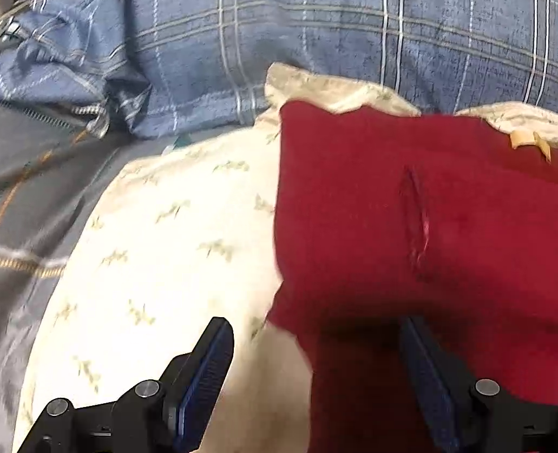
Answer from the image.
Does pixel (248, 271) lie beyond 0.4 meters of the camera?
no
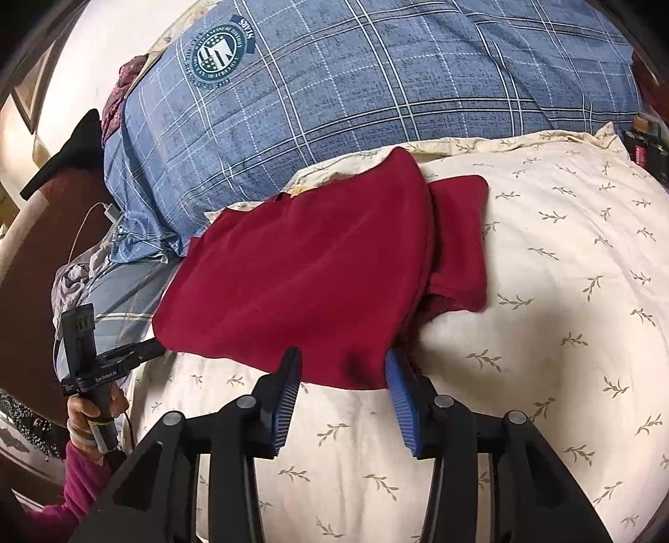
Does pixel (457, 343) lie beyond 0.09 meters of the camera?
yes
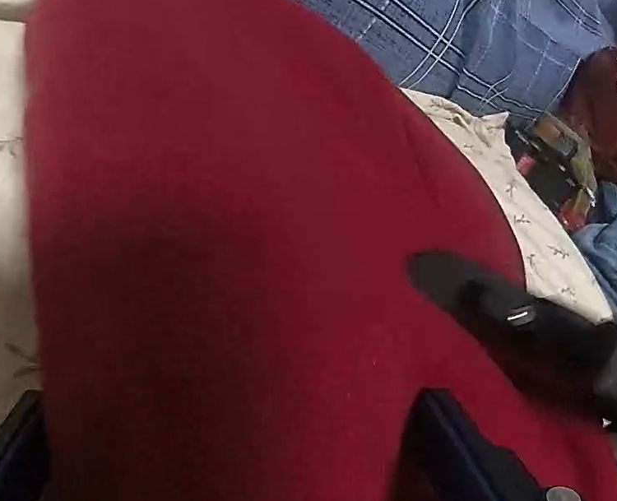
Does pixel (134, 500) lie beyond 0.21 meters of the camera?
no
